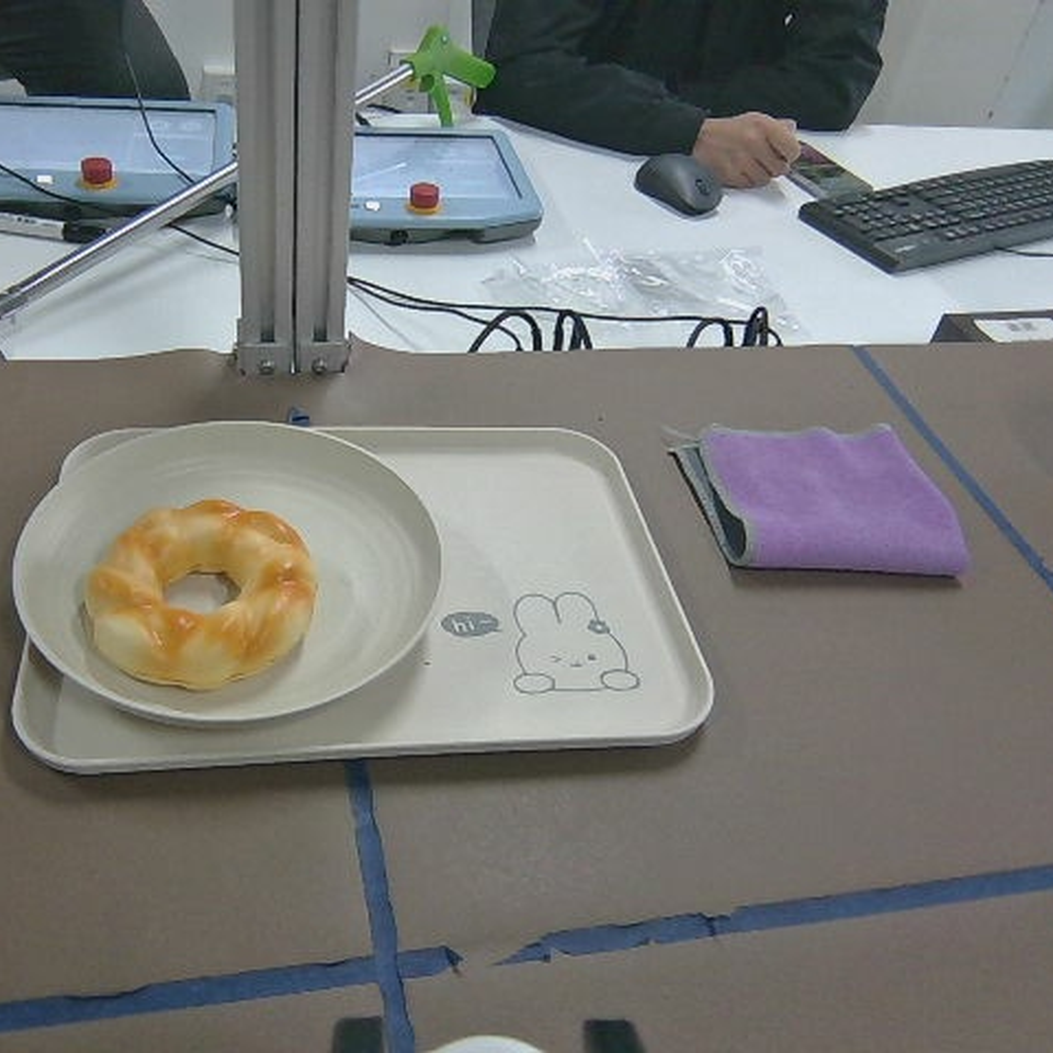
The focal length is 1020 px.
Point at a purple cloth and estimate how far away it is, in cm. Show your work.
Location: (821, 499)
Edges: (705, 500), (946, 500)
Apparent size = 946 - 705 = 241 px
True size ≈ 13.2 cm
Depth = focal length * true size / apparent size = 1020 * 13.2 / 241 = 55.9 cm
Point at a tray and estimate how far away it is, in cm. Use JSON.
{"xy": [558, 646], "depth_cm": 48.9}
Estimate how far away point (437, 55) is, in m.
1.155
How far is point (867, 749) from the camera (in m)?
0.461
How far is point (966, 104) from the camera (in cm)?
160.7
